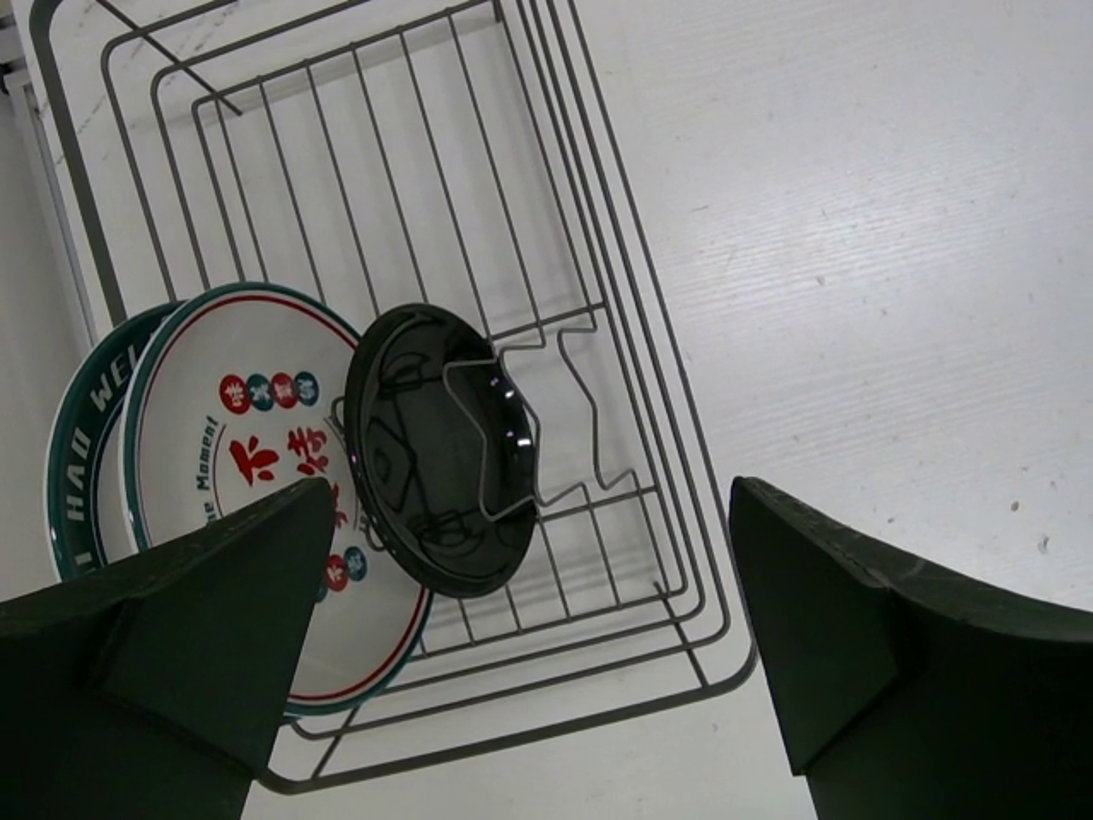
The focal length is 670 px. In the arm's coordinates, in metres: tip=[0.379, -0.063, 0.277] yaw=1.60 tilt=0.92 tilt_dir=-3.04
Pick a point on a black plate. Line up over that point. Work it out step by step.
Black plate: pixel (419, 340)
Where the gripper would land: (583, 457)
Error right in the picture ≈ -0.075 m
Error up in the picture ≈ 0.060 m
Picture right, in the arm's axes = (cos(yaw), sin(yaw)) = (cos(1.60), sin(1.60)) = (-0.029, 1.000)
Picture up, in the arm's axes = (-sin(yaw), cos(yaw)) = (-1.000, -0.029)
Move = error right * picture right + error up * picture up = -0.075 * (-0.029, 1.000) + 0.060 * (-1.000, -0.029) = (-0.058, -0.077) m
New position = tip + move = (0.379, -0.063) + (-0.058, -0.077) = (0.321, -0.140) m
Distance to move = sqrt((-0.058)^2 + (-0.077)^2) = 0.096 m
Already lined up (within 0.02 m)? 0.096 >= 0.02, so no
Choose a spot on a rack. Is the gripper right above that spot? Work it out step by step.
Rack: pixel (369, 154)
Where the gripper would land: (583, 457)
Error right in the picture ≈ -0.130 m
Error up in the picture ≈ 0.188 m
Picture right, in the arm's axes = (cos(yaw), sin(yaw)) = (cos(1.60), sin(1.60)) = (-0.029, 1.000)
Picture up, in the arm's axes = (-sin(yaw), cos(yaw)) = (-1.000, -0.029)
Move = error right * picture right + error up * picture up = -0.130 * (-0.029, 1.000) + 0.188 * (-1.000, -0.029) = (-0.184, -0.135) m
New position = tip + move = (0.379, -0.063) + (-0.184, -0.135) = (0.195, -0.198) m
Distance to move = sqrt((-0.184)^2 + (-0.135)^2) = 0.228 m
Lined up (within 0.02 m)? 0.228 >= 0.02, so no
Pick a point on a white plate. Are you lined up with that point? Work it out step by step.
White plate: pixel (236, 383)
Where the gripper would land: (583, 457)
Error right in the picture ≈ -0.150 m
Error up in the picture ≈ 0.037 m
Picture right, in the arm's axes = (cos(yaw), sin(yaw)) = (cos(1.60), sin(1.60)) = (-0.029, 1.000)
Picture up, in the arm's axes = (-sin(yaw), cos(yaw)) = (-1.000, -0.029)
Move = error right * picture right + error up * picture up = -0.150 * (-0.029, 1.000) + 0.037 * (-1.000, -0.029) = (-0.033, -0.151) m
New position = tip + move = (0.379, -0.063) + (-0.033, -0.151) = (0.346, -0.214) m
Distance to move = sqrt((-0.033)^2 + (-0.151)^2) = 0.155 m
Lined up (within 0.02 m)? 0.155 >= 0.02, so no
